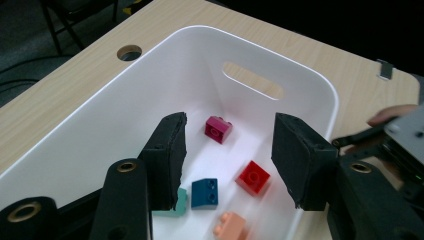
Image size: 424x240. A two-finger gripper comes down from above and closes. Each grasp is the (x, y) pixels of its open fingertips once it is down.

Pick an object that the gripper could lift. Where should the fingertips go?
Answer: [[184, 177], [228, 215]]

